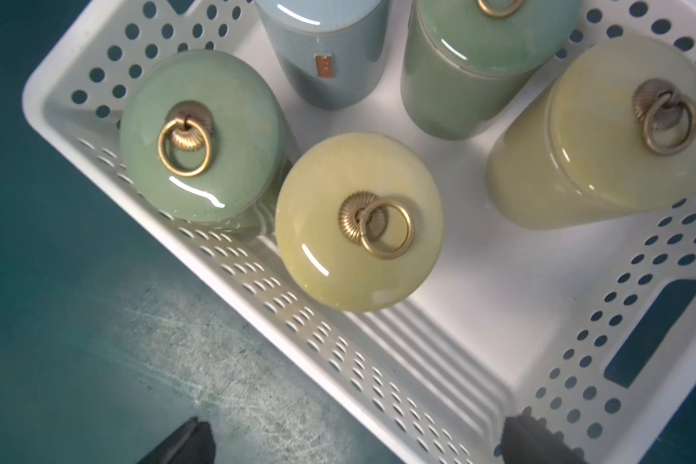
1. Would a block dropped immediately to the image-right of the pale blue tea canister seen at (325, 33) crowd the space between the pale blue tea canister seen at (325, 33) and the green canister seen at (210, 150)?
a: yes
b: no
b
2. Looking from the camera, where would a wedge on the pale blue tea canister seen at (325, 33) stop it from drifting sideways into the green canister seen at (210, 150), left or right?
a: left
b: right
a
